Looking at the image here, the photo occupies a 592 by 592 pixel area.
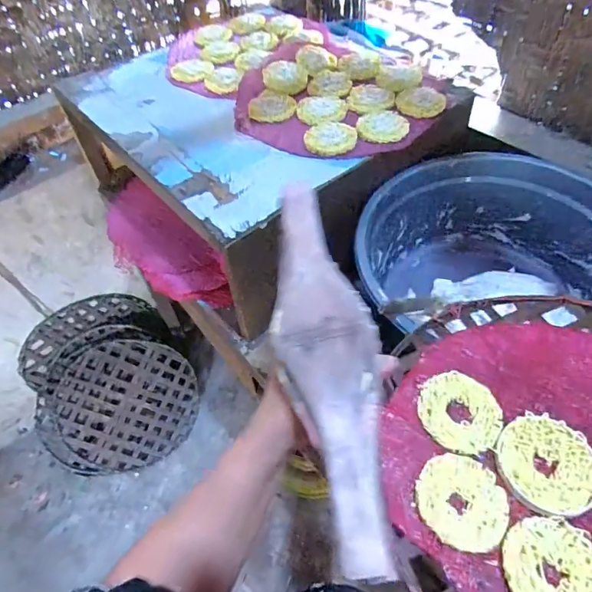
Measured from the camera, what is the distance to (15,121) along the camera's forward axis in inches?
41.31

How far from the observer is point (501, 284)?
2.346 ft

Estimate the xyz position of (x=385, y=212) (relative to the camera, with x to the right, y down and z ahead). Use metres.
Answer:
(0.147, -0.139, 0.736)

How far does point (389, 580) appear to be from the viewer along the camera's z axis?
23.6 cm

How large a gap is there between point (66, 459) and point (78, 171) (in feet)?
2.874

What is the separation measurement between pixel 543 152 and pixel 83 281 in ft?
3.900

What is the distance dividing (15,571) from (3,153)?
1157 millimetres

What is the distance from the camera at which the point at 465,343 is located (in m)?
0.496

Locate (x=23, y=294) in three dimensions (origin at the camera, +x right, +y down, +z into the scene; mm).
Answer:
(-732, -3, 1198)

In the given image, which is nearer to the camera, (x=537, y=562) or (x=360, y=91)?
(x=537, y=562)

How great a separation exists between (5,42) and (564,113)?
3.878ft

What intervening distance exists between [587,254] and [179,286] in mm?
701

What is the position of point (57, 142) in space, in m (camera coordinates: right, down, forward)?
(-0.607, -0.391, 1.134)

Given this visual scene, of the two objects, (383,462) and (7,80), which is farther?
(7,80)

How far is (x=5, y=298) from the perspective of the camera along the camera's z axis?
1.166 m

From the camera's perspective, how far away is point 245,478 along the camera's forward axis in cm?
33.5

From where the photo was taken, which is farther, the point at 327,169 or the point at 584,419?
the point at 327,169

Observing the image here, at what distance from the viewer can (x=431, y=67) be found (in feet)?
3.513

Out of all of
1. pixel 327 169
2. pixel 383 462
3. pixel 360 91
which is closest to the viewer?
pixel 383 462

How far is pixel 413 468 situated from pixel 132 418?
1.190m

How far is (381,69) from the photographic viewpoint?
823 mm

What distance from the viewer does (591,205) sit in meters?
0.698

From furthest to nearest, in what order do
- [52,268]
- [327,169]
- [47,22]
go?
[52,268]
[47,22]
[327,169]
